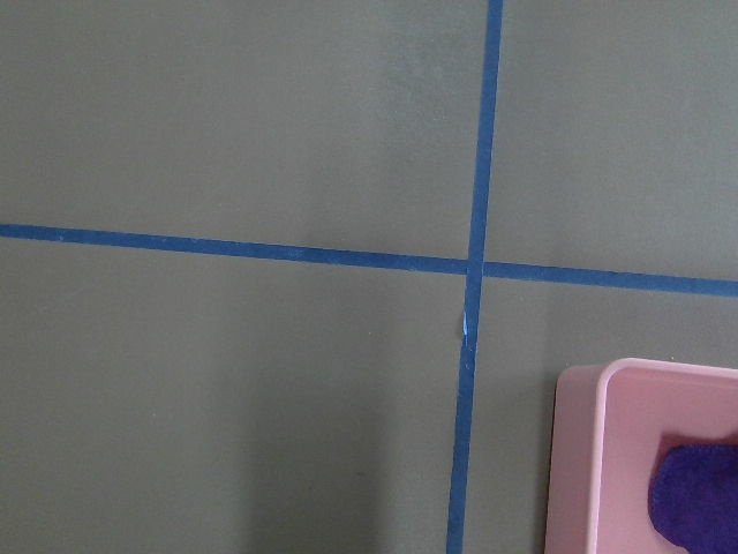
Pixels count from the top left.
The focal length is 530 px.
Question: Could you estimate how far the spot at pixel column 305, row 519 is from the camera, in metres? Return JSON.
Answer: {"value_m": 0.344}

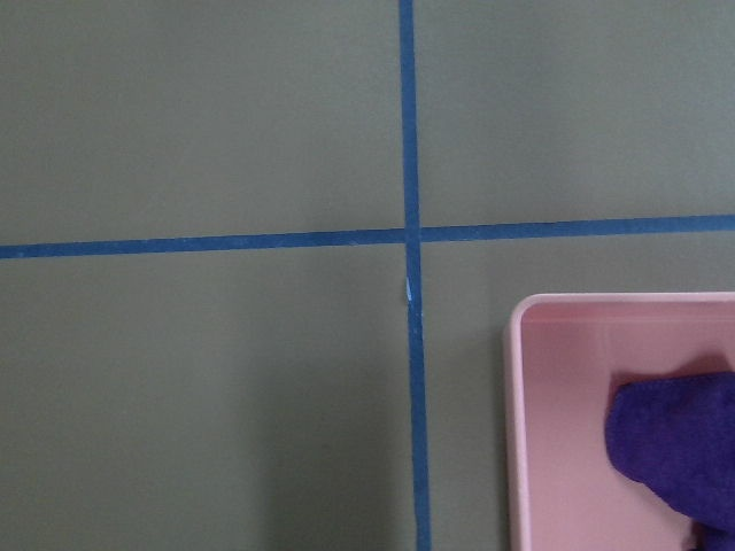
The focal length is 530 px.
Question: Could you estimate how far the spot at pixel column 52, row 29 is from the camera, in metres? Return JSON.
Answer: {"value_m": 0.407}

